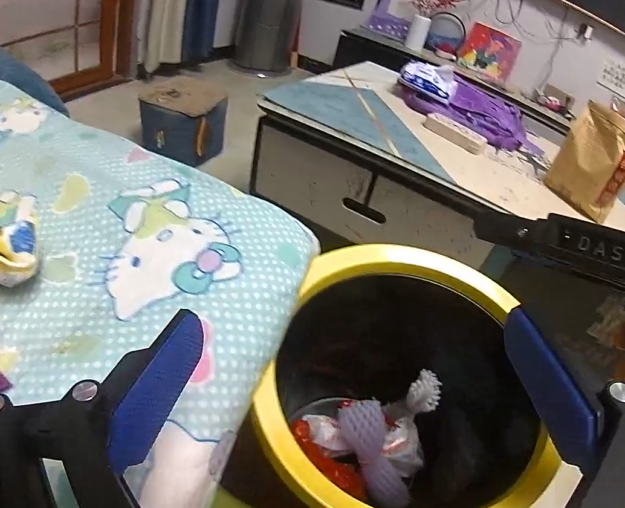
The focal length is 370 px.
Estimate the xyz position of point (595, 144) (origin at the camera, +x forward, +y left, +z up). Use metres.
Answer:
(0.624, -0.623, 0.228)

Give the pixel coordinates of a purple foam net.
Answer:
(376, 439)

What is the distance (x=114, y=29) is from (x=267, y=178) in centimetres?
160.5

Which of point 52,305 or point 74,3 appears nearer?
point 52,305

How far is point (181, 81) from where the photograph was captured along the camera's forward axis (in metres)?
1.242

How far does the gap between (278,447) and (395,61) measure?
5.989 ft

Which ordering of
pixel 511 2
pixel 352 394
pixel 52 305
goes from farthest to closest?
pixel 511 2, pixel 352 394, pixel 52 305

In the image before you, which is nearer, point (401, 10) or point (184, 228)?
point (184, 228)

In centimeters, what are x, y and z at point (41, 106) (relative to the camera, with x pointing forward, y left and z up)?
(32.9, 32.8, 16.0)

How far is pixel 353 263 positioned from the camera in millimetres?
333

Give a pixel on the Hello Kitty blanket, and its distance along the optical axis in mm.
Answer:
(120, 202), 238 mm

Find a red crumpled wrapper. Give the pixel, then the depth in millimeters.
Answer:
(343,475), 357 millimeters

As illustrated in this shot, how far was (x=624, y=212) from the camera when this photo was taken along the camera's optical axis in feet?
2.624

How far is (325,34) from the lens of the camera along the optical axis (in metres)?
2.141

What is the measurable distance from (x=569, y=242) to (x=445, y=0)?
2065 millimetres

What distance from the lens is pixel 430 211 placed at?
0.732 metres

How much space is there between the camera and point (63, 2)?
1.235 metres

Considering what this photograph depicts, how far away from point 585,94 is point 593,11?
488 mm

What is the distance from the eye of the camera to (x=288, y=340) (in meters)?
0.305

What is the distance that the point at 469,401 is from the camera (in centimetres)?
36.8
